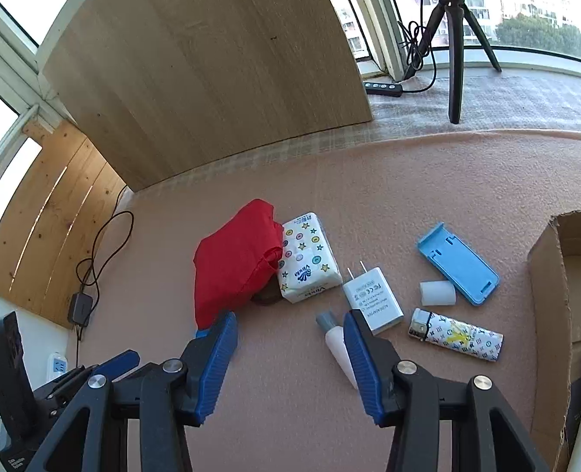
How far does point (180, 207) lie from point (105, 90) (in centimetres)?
27.7

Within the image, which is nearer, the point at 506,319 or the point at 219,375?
the point at 219,375

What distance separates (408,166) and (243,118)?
0.244 metres

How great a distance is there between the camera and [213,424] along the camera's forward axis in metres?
0.217

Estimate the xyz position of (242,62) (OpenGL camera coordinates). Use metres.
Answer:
(-0.062, 0.231, -0.296)

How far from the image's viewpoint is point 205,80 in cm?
32.4

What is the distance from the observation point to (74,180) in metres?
0.482

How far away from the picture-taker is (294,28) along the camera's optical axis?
0.817ft

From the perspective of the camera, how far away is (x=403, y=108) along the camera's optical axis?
31.6 centimetres

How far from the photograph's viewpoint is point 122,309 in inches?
14.62

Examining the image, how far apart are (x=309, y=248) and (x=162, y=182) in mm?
415

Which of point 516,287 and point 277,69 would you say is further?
point 277,69

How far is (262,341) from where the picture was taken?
244mm

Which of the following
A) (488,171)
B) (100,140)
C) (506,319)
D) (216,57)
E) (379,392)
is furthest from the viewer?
(100,140)

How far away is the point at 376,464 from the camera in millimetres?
144

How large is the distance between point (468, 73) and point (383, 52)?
0.481ft

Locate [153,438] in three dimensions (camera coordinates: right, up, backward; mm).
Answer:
(-33, -49, -44)

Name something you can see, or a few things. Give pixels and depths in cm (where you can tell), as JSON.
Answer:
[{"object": "charger", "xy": [372, 299], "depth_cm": 19.7}, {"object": "windows", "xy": [547, 12]}, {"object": "cardboard box", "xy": [547, 288]}]
